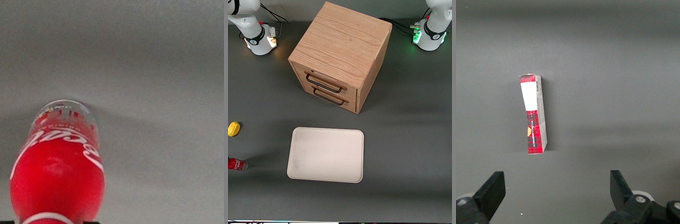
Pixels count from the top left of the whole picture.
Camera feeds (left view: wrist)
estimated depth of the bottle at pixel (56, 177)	169 mm
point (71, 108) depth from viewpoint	272 mm
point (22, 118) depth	300 mm
